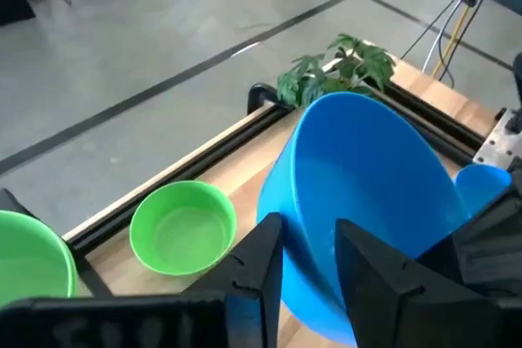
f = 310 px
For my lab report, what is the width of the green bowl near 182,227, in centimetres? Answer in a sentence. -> The estimated width of the green bowl near 182,227 is 12.1 centimetres.
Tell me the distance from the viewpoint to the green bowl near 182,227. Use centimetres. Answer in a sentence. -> Measured from the camera, the green bowl near 182,227 is 39.9 centimetres away.
